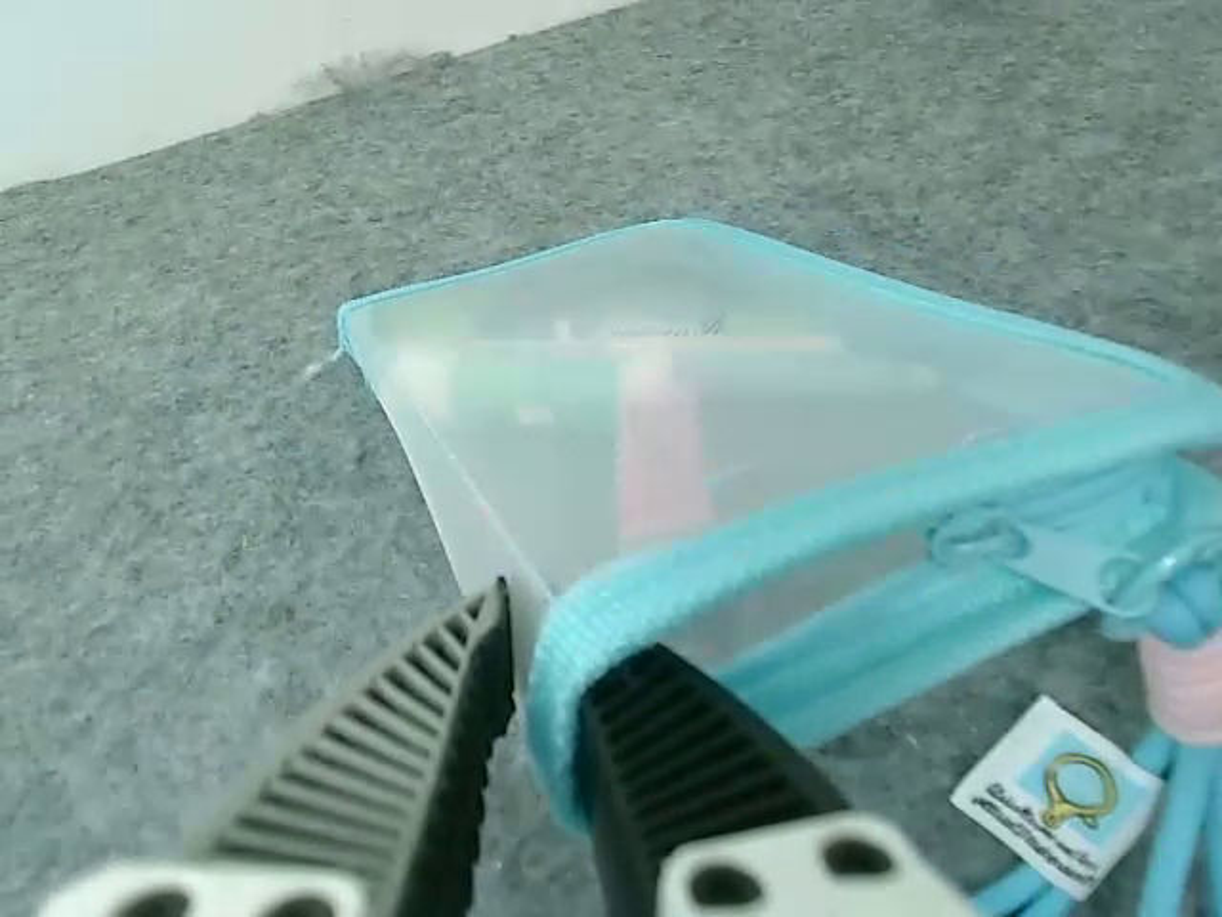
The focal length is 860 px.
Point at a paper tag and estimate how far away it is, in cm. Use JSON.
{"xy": [1058, 793], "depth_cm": 16.7}
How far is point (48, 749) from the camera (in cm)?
20.4
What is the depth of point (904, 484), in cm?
12.2
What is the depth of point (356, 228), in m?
0.299
